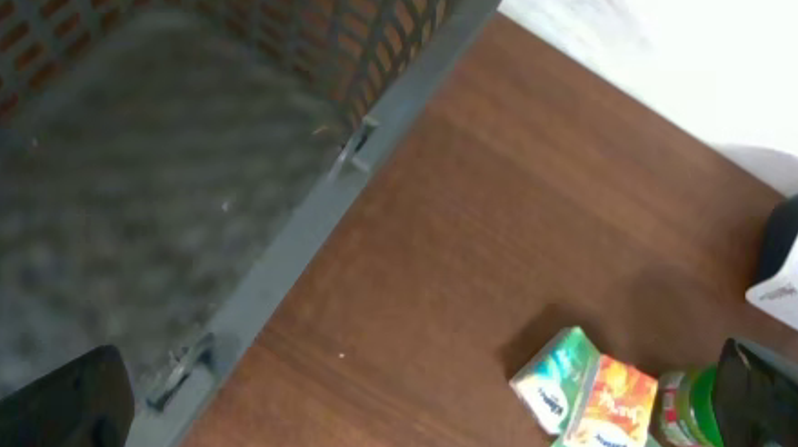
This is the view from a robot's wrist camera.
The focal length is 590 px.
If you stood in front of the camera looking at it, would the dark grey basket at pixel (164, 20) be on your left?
No.
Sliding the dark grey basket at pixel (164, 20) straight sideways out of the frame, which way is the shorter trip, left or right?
Left.
